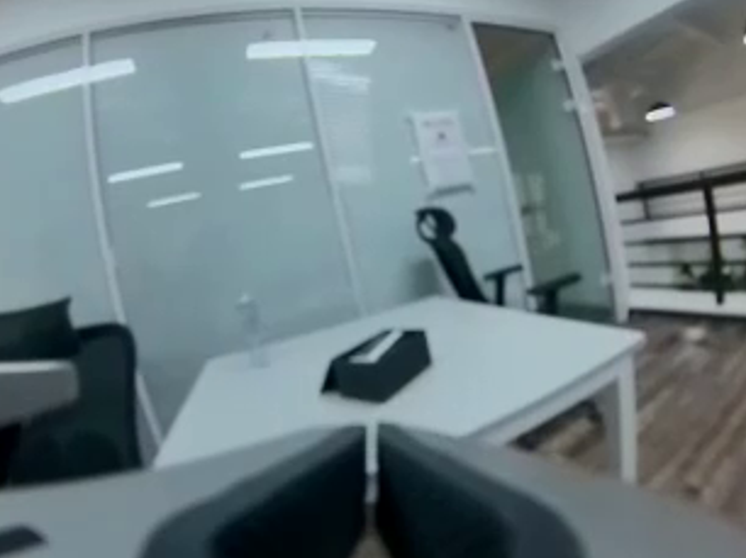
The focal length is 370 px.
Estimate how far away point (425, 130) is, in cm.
198.8
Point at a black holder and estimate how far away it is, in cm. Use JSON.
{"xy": [364, 381], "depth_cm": 71.9}
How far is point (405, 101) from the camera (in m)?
1.965
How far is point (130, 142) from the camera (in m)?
1.499
